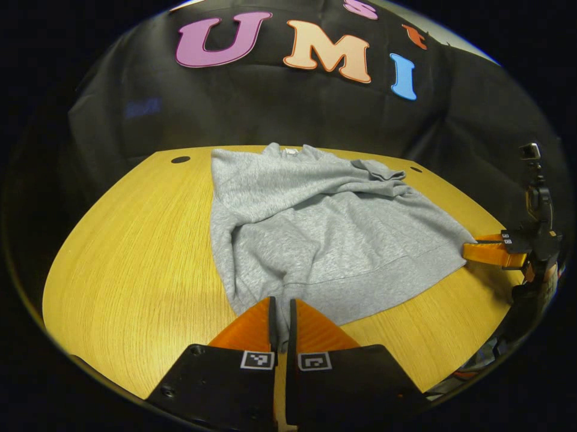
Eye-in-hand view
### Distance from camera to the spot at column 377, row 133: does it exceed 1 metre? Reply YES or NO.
NO.

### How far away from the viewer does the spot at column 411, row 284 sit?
0.164 metres or so.

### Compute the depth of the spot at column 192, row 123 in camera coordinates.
It's 0.499 metres away.

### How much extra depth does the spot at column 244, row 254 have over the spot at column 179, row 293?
About 0.043 metres.

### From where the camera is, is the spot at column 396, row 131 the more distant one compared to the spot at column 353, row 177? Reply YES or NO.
YES.

